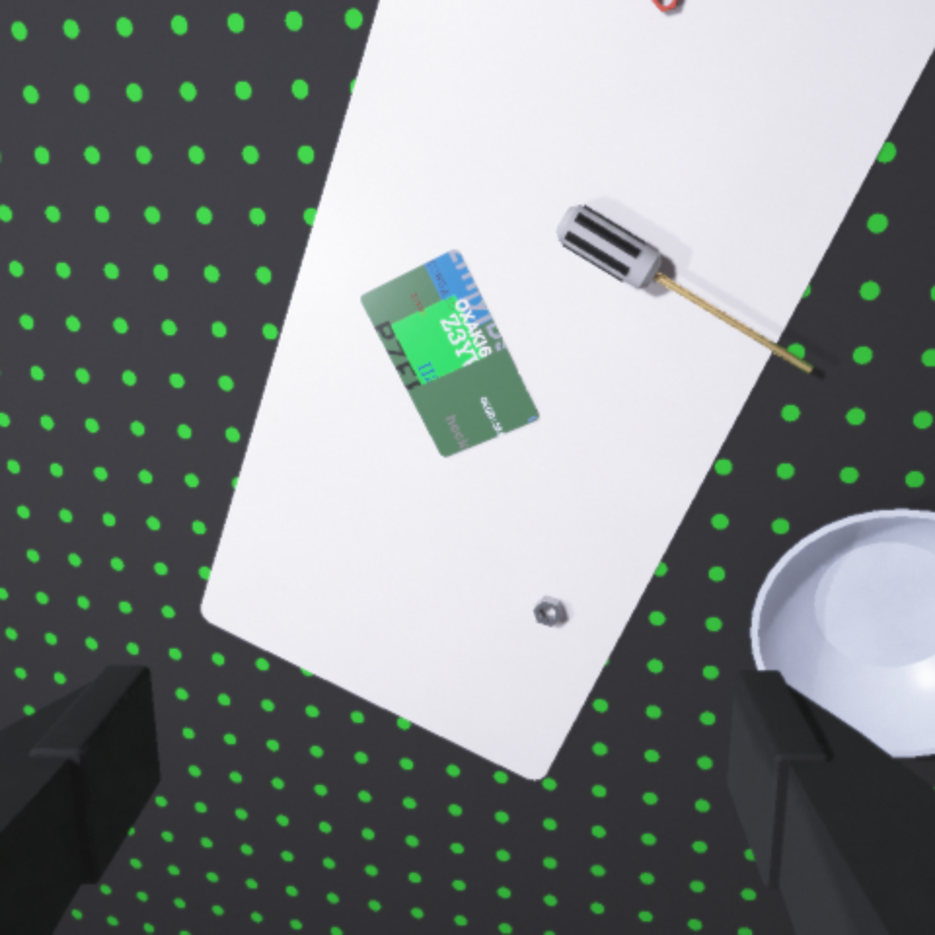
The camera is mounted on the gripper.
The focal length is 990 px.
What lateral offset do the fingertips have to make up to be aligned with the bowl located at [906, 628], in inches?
right 7.4 inches

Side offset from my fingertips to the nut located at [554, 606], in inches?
right 1.2 inches

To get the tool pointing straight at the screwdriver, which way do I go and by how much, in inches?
right 2.4 inches, up 1.9 inches

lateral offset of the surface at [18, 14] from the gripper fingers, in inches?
left 8.4 inches

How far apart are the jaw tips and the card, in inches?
12.7 inches

